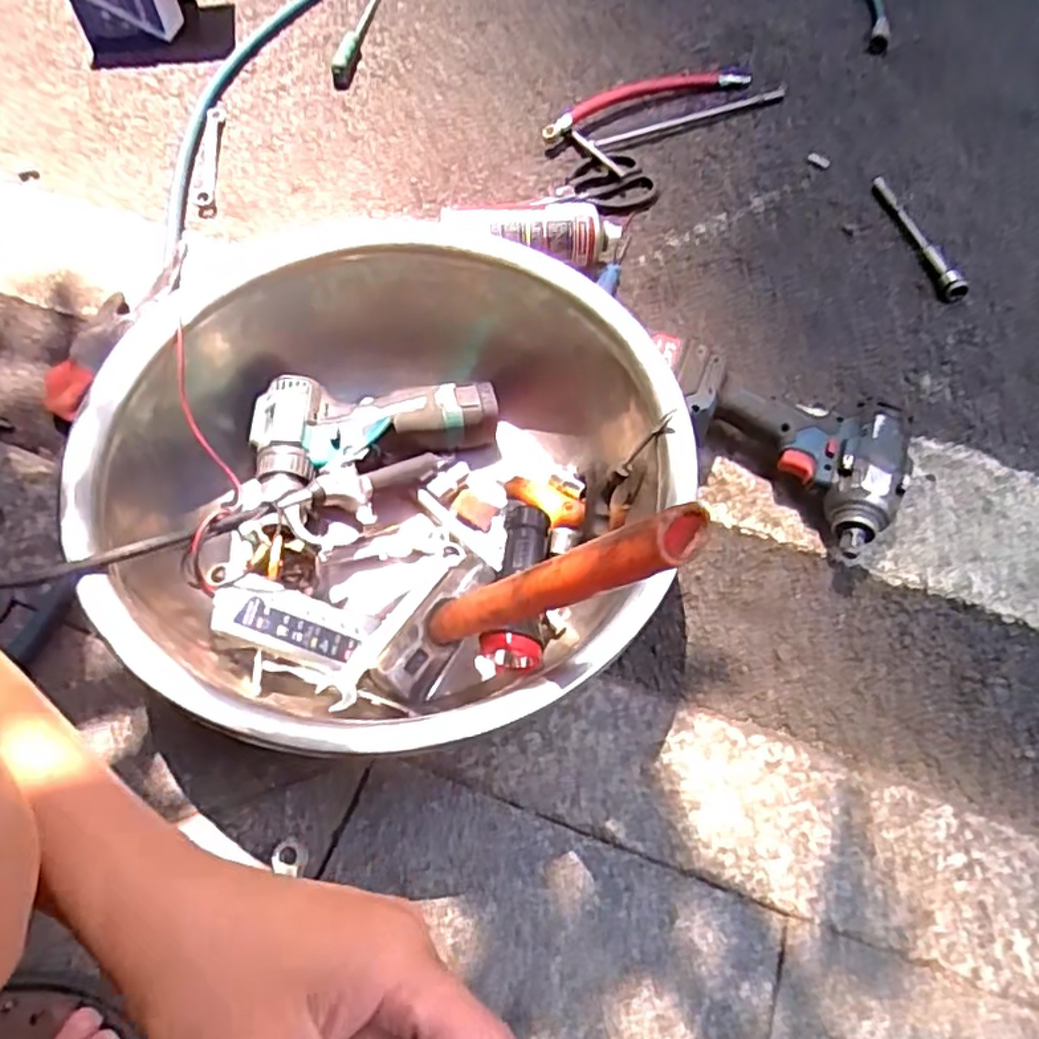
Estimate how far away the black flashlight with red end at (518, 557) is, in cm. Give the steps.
Edges: (538, 510), (506, 672)
Actual span ~ 12.8 cm
Span in the image = sqrt((538 - 506)**2 + (672 - 510)**2) = 165 px
Focal length ~ 750 px
Depth = focal length * actual span / span in the image = 750 * 12.8 / 165 = 58.2 cm
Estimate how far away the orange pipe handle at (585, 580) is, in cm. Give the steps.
Edges: (427, 628), (708, 525)
Actual span ~ 17.2 cm
Span in the image = sqrt((708 - 427)**2 + (628 - 525)**2) = 299 px
Depth = focal length * actual span / span in the image = 750 * 17.2 / 299 = 43.1 cm
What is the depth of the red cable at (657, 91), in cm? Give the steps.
Edges: (541, 133), (749, 75)
Actual span ~ 28.0 cm
Span in the image = sqrt((749 - 541)**2 + (133 - 75)**2) = 216 px
Depth = focal length * actual span / span in the image = 750 * 28.0 / 216 = 97.2 cm
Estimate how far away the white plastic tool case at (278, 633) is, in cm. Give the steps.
Edges: (214, 598), (357, 648)
Actual span ~ 10.9 cm
Span in the image = sqrt((357 - 214)**2 + (648 - 598)**2) = 151 px
Depth = focal length * actual span / span in the image = 750 * 10.9 / 151 = 54.1 cm
